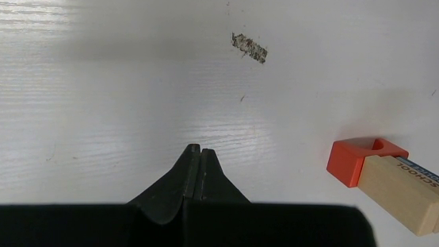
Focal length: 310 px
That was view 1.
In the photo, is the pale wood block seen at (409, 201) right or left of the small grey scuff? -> right
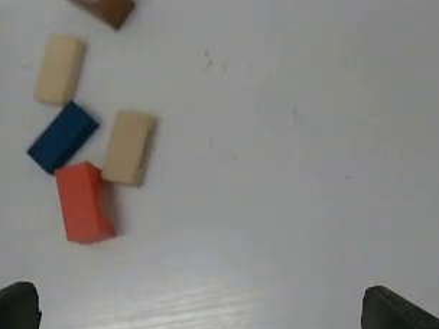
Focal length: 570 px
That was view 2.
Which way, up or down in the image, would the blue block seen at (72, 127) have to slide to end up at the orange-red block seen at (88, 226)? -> down
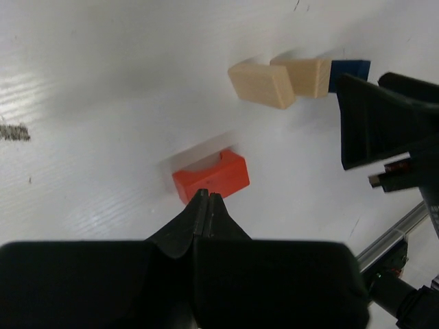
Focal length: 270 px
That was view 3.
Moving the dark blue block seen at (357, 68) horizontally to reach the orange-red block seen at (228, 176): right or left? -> left
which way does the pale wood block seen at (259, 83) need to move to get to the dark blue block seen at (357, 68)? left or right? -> right
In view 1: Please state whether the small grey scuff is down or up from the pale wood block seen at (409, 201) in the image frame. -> up
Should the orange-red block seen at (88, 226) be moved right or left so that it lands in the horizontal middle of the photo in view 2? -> right
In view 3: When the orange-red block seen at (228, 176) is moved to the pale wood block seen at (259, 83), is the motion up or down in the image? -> up
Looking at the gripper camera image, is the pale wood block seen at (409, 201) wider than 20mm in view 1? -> yes
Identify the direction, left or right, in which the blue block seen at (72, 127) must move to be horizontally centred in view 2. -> right
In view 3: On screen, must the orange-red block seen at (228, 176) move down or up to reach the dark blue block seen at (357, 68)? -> up
